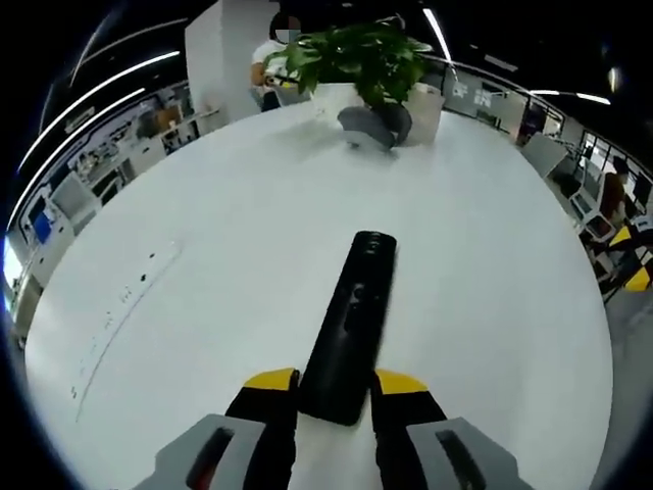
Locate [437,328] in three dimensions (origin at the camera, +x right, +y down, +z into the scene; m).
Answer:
(0.079, 0.052, 0.152)

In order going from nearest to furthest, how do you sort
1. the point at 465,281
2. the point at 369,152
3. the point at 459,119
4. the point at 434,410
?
the point at 434,410 → the point at 465,281 → the point at 369,152 → the point at 459,119

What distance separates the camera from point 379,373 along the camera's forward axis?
0.095 m

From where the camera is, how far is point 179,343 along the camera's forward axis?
0.140 meters

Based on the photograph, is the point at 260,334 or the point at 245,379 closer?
the point at 245,379

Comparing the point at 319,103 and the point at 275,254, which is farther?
the point at 319,103

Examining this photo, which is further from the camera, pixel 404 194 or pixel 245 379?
pixel 404 194

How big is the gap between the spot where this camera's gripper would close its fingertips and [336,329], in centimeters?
1.1

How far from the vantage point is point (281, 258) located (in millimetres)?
200

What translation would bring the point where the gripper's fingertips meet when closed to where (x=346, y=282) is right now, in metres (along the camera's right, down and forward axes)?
(0.009, -0.036, 0.036)

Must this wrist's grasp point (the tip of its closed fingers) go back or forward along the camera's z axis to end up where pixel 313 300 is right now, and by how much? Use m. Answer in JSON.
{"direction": "forward", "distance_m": 0.047}

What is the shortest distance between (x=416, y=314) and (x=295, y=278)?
10.7cm

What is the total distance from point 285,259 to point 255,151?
0.337m

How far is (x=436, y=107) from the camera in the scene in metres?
0.360

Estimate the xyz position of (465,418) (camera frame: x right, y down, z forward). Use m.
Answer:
(0.091, 0.111, 0.103)

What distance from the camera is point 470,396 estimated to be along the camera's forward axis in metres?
0.113

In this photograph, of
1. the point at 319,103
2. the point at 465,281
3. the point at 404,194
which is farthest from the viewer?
the point at 319,103

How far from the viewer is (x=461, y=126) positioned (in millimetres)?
665

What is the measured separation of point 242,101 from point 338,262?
2.368m

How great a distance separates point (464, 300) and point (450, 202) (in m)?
0.158

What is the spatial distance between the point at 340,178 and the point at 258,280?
194 mm

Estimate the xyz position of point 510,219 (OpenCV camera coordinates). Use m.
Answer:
(0.262, -0.064, 0.245)

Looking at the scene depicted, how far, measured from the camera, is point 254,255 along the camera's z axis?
0.203m

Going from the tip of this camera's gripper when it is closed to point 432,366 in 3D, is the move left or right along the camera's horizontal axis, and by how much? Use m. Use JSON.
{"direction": "right", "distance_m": 0.071}

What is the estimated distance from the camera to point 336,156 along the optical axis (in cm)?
35.3

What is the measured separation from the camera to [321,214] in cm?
24.1

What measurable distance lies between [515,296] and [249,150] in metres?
0.536
